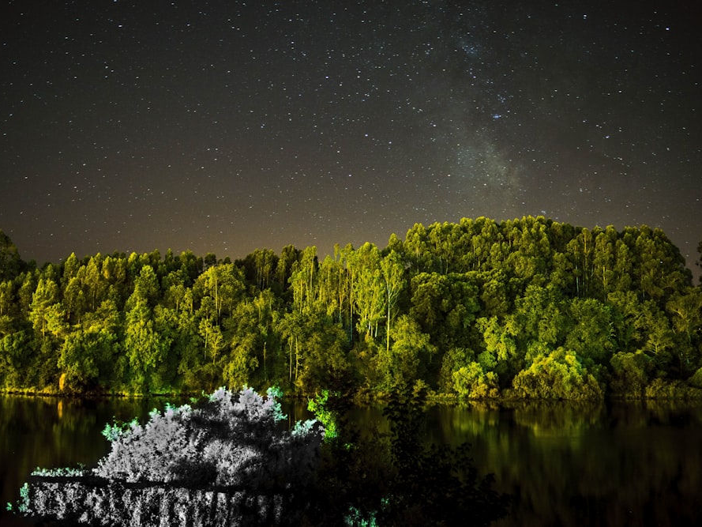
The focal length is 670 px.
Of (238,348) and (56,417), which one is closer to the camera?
(56,417)

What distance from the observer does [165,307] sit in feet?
174

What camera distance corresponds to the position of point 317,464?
437 inches

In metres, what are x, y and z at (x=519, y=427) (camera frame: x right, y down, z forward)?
(7.01, 6.78, 27.77)

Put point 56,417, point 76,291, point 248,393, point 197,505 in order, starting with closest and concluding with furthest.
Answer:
point 197,505 → point 248,393 → point 56,417 → point 76,291

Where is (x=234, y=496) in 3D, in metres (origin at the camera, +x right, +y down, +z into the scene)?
(-1.72, 3.44, 9.90)

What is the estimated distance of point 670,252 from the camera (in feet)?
196

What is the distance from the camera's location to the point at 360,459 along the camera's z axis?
11460 mm

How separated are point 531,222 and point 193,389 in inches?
1545

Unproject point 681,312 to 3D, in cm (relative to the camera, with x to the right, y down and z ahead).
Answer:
(2502, 370, 5058)

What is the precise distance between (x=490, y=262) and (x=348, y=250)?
47.8 feet

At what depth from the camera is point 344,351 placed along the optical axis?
49844 millimetres

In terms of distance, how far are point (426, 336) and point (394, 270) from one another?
6.33 m

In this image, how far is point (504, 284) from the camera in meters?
53.5

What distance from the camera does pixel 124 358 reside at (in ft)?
156

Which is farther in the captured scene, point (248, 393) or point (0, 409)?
point (0, 409)

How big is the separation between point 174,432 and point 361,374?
123 ft

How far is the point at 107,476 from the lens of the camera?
35.6 feet

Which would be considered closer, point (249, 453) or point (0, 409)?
point (249, 453)

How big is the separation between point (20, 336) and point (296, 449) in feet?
145

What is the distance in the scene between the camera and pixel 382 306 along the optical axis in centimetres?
5006

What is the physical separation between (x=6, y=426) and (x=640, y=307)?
43559 millimetres

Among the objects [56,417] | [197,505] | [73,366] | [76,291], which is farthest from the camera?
[76,291]
